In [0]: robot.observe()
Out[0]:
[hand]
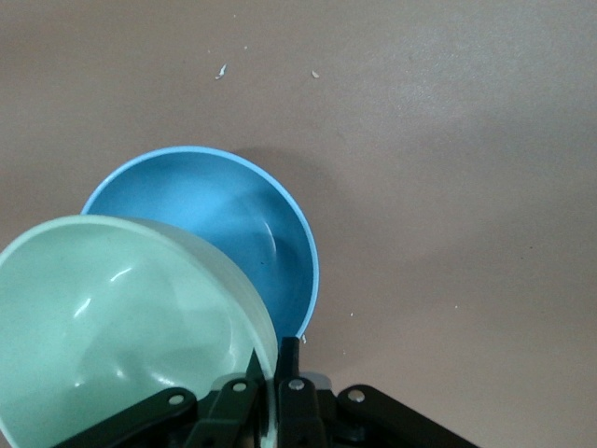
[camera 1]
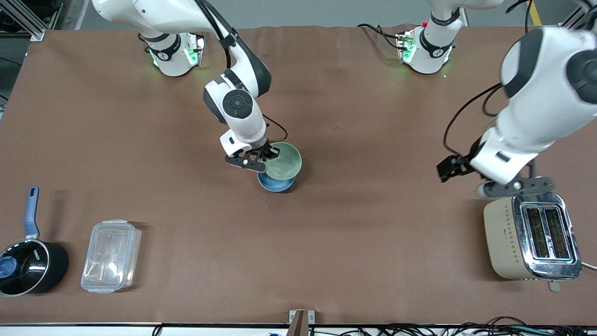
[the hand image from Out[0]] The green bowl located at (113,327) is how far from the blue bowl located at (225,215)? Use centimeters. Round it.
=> Approximately 9 cm
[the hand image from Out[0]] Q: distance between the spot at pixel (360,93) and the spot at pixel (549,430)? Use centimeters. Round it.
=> Approximately 27 cm
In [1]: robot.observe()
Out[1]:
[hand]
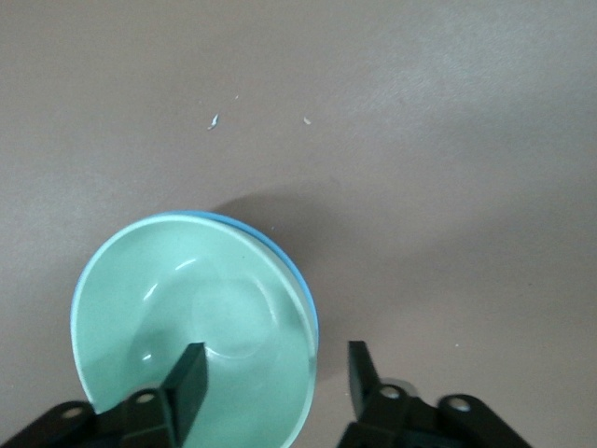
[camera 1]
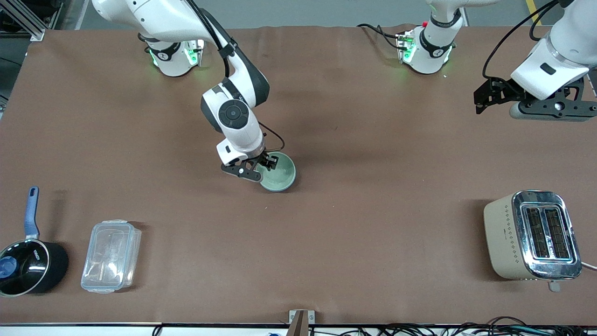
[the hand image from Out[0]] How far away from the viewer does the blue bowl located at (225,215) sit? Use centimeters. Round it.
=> Approximately 23 cm
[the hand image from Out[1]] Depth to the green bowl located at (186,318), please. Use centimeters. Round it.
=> Approximately 23 cm
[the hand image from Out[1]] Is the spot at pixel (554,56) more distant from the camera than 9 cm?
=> Yes
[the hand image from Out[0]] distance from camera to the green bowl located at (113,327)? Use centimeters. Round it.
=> Approximately 18 cm
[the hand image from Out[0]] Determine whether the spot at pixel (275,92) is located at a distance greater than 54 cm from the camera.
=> No
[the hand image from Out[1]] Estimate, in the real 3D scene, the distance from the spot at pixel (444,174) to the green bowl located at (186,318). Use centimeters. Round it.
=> Approximately 19 cm
